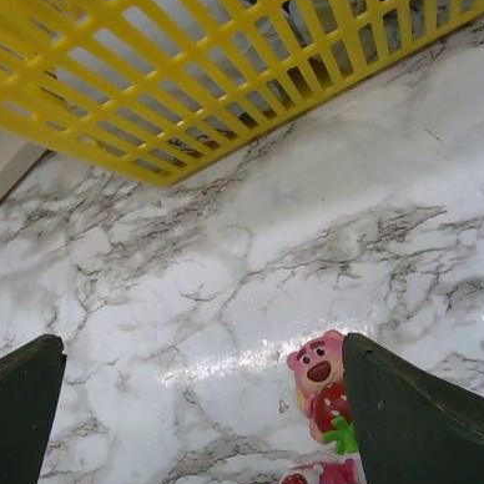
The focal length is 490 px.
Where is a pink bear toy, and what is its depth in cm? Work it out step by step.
Pixel: (318, 368)
Endpoints: (314, 338), (322, 442)
Span in pixels = sqrt((322 - 314)^2 + (442 - 338)^2) = 104 px
Real span ≈ 5.7 cm
Distance = focal length * real span / span in pixels = 490 * 5.7 / 104 = 26.9 cm
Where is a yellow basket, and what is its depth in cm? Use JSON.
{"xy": [146, 80], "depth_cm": 25.6}
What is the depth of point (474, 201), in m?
0.280
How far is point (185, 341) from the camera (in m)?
0.354
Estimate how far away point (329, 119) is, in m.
0.333
